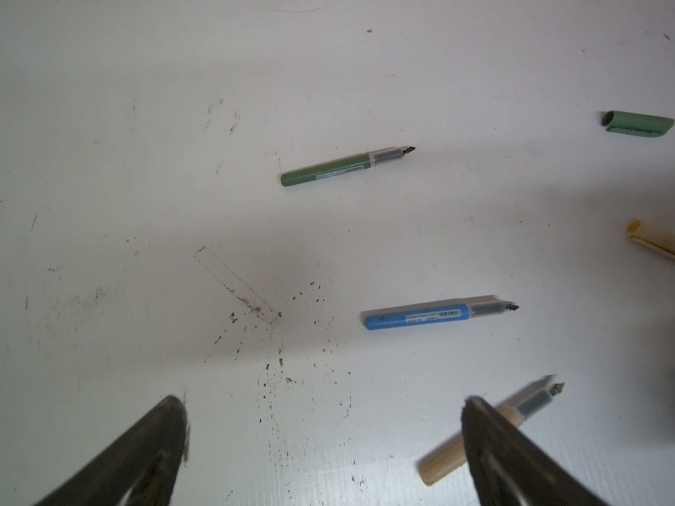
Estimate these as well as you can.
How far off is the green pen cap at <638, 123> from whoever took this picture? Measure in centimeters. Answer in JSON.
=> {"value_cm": 27.5}
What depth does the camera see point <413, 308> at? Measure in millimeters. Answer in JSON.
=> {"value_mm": 231}
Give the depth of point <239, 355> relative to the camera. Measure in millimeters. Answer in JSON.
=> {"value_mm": 213}
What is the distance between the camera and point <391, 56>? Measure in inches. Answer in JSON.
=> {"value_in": 11.4}
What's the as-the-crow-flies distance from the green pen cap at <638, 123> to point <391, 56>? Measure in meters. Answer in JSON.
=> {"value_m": 0.238}
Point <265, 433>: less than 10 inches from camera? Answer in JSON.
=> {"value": true}
